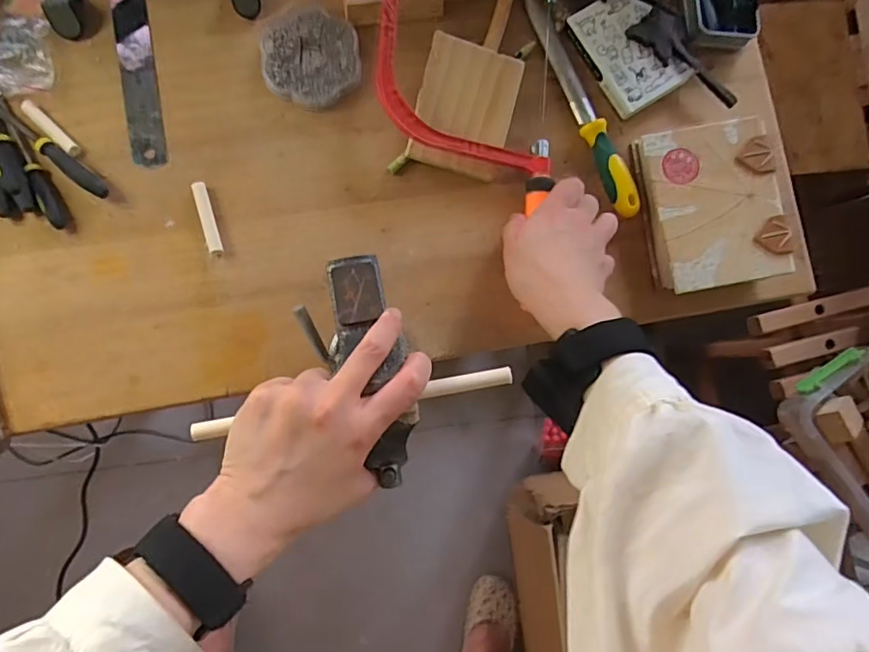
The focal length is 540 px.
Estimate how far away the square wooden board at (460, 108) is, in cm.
42.6
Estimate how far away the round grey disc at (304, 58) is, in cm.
43.2
